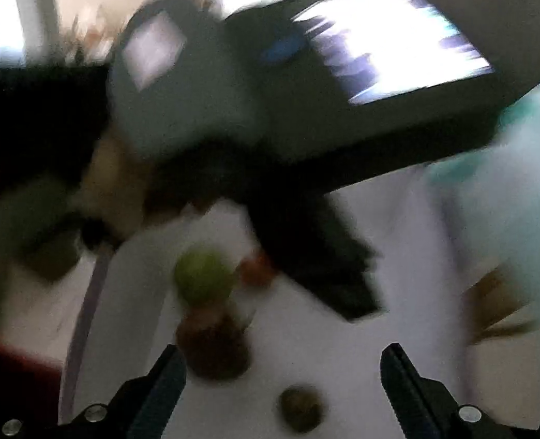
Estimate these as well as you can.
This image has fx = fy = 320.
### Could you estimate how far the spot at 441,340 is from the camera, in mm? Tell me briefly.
The depth is 211 millimeters.

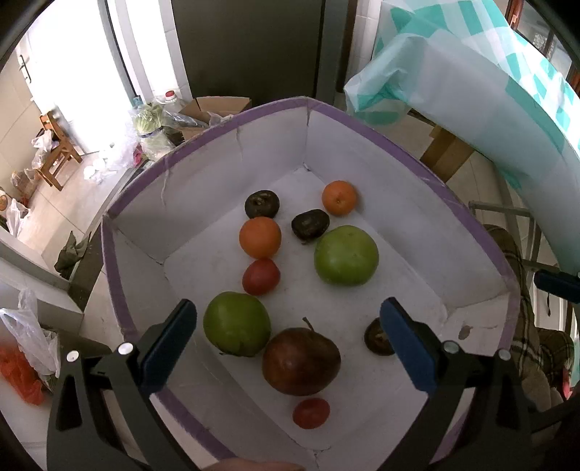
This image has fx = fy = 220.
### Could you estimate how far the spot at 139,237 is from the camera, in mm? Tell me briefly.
The depth is 199 millimeters.

